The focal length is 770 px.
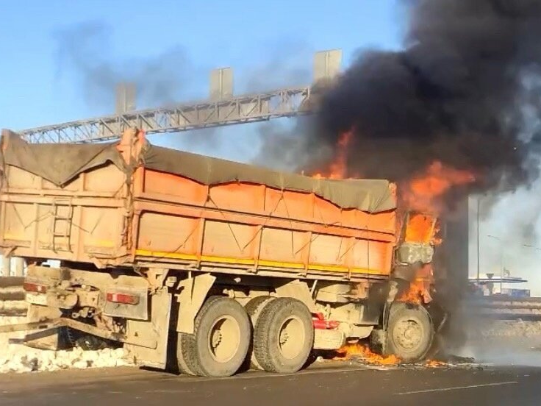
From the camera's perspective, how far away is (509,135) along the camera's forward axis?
18268 millimetres

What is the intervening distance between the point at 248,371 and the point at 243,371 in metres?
0.08

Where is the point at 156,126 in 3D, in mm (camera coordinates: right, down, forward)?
(-5247, -3526, 35269)

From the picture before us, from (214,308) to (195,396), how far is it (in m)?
2.03

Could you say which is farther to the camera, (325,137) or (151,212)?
(325,137)

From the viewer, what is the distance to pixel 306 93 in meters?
28.1

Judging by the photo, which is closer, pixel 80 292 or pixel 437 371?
pixel 80 292

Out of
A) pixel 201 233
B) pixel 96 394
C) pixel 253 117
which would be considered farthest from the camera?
pixel 253 117

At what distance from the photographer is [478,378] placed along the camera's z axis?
1283cm

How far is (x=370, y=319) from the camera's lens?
47.2 ft

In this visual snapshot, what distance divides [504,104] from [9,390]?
43.4 ft

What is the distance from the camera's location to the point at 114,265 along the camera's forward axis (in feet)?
34.0

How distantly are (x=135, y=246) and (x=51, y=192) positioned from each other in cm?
184

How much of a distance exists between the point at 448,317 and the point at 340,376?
186 inches

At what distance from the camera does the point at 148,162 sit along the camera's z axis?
10.4m

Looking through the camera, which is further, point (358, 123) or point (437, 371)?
point (358, 123)

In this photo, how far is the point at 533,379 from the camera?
12960 mm

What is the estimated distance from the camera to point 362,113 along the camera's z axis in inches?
734

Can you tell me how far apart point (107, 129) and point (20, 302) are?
2113 cm

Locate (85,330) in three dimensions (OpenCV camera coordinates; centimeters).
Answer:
(-267, 184, 1109)

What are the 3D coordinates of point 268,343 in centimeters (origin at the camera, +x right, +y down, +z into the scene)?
(-3, 224, 1225)

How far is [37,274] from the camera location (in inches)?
455

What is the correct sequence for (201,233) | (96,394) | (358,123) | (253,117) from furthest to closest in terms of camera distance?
(253,117), (358,123), (201,233), (96,394)
